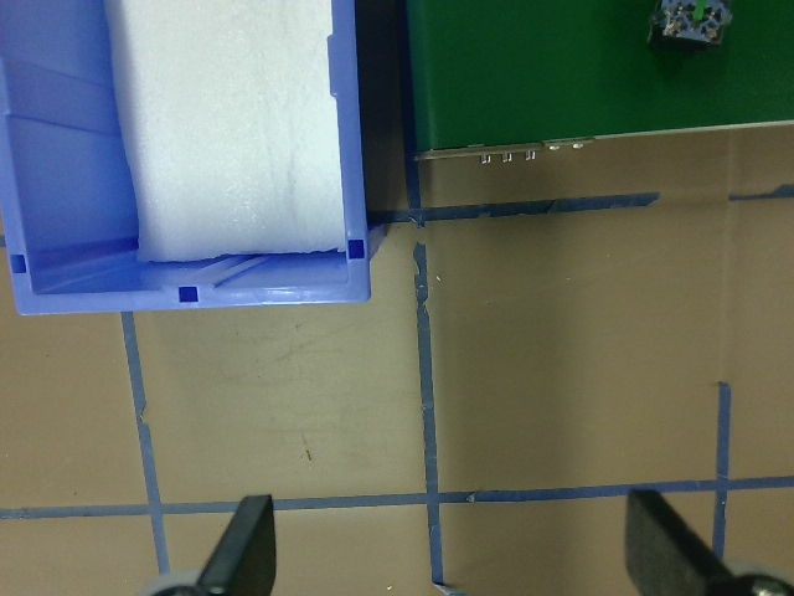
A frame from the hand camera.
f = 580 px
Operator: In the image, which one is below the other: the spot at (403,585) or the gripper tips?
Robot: the spot at (403,585)
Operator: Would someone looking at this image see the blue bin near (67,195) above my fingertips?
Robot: yes
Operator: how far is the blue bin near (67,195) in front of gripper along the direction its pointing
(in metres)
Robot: about 0.205 metres
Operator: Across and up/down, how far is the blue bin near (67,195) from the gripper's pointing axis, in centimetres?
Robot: left by 21.9 centimetres, up by 9.9 centimetres
